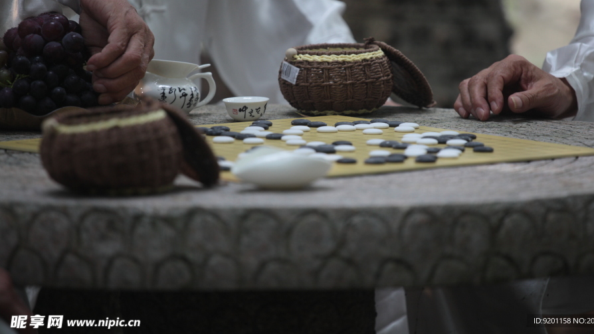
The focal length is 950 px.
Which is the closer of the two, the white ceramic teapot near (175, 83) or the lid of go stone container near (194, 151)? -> lid of go stone container
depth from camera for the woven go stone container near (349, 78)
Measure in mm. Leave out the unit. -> 1058
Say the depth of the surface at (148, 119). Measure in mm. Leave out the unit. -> 729
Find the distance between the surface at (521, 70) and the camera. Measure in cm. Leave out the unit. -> 111.3
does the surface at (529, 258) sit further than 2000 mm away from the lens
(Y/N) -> N
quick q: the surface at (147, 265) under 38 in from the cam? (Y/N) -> Y
